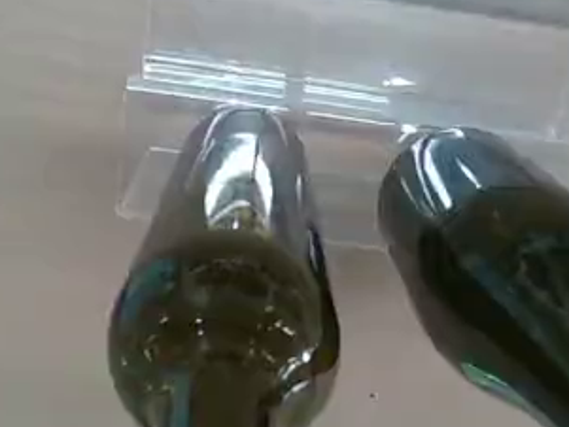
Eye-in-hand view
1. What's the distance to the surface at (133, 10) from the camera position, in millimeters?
Approximately 529 millimeters.
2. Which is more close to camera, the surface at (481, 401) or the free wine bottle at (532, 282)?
The free wine bottle at (532, 282).
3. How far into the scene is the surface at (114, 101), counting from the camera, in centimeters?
Approximately 54.7 centimeters.
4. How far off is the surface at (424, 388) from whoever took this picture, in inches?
Approximately 24.8 inches.
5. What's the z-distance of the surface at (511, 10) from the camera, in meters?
Approximately 0.540 meters.
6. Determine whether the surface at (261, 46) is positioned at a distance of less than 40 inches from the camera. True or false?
True.
